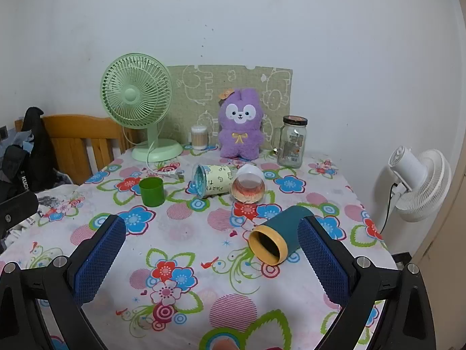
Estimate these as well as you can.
Out of the cream patterned cup located at (213, 185) and the flowered tablecloth located at (213, 264), which one is the farther away? Reply in plain English. Answer: Of the cream patterned cup located at (213, 185) and the flowered tablecloth located at (213, 264), the more distant from the viewpoint is the cream patterned cup.
Find the true width of the green cup located at (151, 191). (Unit: mm) Reply in plain English. Answer: The width of the green cup located at (151, 191) is 50mm.
I need the actual distance from the green cup located at (151, 191) to the flowered tablecloth located at (213, 264), not the on-screen one. (Unit: mm) Reply in plain English. Answer: Taking depth into account, the green cup located at (151, 191) and the flowered tablecloth located at (213, 264) are 194mm apart.
